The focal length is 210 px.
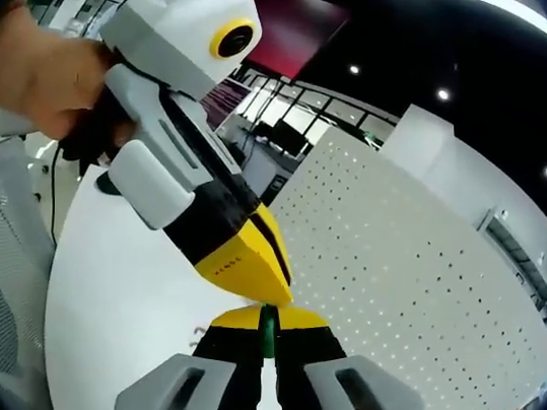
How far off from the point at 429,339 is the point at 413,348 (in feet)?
0.095

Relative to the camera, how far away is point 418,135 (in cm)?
219.5

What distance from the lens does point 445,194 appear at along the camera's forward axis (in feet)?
6.622

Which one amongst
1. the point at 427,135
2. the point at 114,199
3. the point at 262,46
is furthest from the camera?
the point at 427,135

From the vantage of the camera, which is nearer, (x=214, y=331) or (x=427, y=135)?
(x=214, y=331)

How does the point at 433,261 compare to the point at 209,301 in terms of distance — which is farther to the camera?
the point at 209,301

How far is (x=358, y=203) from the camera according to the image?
1.195ft

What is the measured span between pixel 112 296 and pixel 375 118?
166.25 inches

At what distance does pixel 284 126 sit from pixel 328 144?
2.535 metres

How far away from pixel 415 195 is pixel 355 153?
14.8 cm

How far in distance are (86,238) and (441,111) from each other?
359.3 cm

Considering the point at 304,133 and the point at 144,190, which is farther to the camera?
the point at 304,133

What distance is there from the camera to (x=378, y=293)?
29.3cm

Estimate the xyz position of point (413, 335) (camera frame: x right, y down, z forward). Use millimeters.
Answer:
(212, 196, 227)

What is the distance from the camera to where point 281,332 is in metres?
0.077

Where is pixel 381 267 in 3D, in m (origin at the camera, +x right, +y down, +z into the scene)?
(0.173, 0.100, 0.304)

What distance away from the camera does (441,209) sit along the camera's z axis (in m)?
0.253

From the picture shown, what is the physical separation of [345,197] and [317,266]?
0.461 ft

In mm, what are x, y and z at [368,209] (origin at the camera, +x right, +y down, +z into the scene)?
(165, 8, 347)

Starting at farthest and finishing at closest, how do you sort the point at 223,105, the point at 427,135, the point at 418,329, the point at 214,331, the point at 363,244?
1. the point at 427,135
2. the point at 223,105
3. the point at 363,244
4. the point at 418,329
5. the point at 214,331

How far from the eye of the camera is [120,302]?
0.221 m

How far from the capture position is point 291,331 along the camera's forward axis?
0.078 m

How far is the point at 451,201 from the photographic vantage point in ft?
6.381
